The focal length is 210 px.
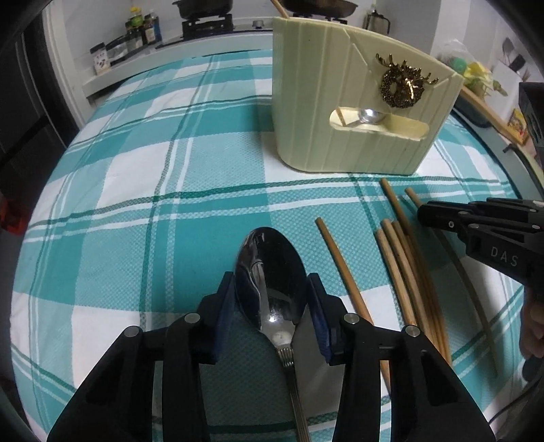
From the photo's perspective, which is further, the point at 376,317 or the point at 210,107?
the point at 210,107

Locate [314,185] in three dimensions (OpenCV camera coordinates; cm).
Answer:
(3.6, -3.2, 16.6)

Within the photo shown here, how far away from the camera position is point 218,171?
0.175 m

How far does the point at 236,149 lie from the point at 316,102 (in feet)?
0.312

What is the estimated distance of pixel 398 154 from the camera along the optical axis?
15.5 cm

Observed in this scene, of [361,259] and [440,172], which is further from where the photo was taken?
[440,172]

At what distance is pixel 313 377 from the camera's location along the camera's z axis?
95 mm

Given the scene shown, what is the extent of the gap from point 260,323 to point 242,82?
34.3cm

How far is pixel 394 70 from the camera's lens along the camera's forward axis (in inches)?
3.48

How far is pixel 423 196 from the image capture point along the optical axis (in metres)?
0.166

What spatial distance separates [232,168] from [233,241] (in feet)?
0.234

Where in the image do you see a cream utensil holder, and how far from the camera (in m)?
(343, 101), 0.116 m

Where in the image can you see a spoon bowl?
[368,114]

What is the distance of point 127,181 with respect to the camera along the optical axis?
171mm

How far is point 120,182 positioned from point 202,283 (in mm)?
144

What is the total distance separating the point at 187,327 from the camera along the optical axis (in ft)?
0.225

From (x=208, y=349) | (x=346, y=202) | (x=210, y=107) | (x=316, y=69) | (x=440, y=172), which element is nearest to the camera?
(x=208, y=349)

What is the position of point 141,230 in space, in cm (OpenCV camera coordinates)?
(-10.1, 0.4, 14.4)

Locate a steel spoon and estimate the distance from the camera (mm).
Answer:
(272,272), 103 mm

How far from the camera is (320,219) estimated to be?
14.8cm
